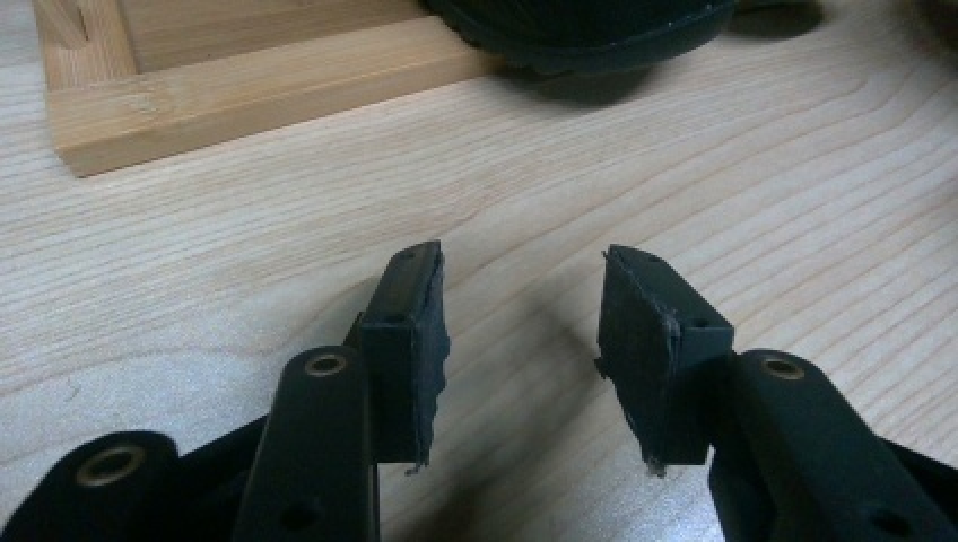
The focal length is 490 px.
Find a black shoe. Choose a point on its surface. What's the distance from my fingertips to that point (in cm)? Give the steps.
Where the fingertips would meet: pixel (520, 304), depth ≈ 11.4 cm
Black shoe: pixel (584, 37), depth ≈ 12.5 cm
Forward = object depth − fingertip depth = 12.5 − 11.4 = 1.1 cm
Right of the fingertips ≈ 1.7 cm
Down from the fingertips ≈ -6.7 cm
Straight-line distance = √(forward² + right² + down²) = √(1.1² + 1.7² + (-6.7)²) = 7.0 cm
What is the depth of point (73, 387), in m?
0.10
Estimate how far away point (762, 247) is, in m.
0.14
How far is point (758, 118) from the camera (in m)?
0.16
